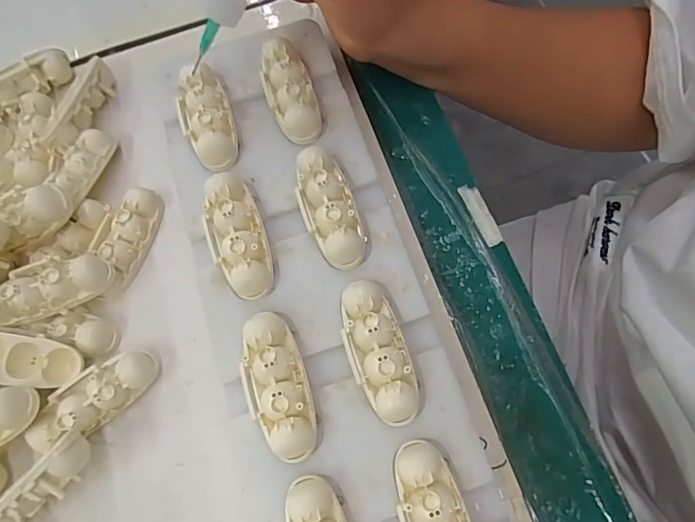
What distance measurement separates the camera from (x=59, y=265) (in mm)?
235

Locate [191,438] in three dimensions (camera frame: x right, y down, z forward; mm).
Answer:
(-74, 85, 227)

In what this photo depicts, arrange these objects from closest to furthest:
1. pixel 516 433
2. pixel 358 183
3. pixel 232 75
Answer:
pixel 516 433, pixel 358 183, pixel 232 75

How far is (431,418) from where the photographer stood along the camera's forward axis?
0.199m

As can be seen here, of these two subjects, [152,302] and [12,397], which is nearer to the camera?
[12,397]

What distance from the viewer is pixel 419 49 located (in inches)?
9.86

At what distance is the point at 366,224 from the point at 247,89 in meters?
0.105

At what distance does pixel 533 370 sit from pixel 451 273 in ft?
0.203

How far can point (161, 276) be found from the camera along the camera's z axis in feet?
0.851

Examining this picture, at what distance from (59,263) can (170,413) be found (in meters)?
0.091

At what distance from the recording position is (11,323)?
0.235 meters

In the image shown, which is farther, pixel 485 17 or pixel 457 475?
pixel 485 17

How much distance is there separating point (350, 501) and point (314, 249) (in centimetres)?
11.3

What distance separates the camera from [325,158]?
0.234m

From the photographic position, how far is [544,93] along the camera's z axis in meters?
0.285

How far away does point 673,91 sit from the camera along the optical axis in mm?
258

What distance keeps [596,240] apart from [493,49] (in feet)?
0.609

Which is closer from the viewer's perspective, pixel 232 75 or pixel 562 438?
pixel 562 438

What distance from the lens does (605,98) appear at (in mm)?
293

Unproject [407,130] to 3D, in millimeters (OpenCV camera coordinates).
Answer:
(35, -75, 276)

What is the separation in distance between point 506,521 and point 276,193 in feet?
0.598

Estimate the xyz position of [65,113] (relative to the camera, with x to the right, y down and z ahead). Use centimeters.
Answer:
(-15.4, -8.1, 27.1)

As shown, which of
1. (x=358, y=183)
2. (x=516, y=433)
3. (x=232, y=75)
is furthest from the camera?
(x=232, y=75)
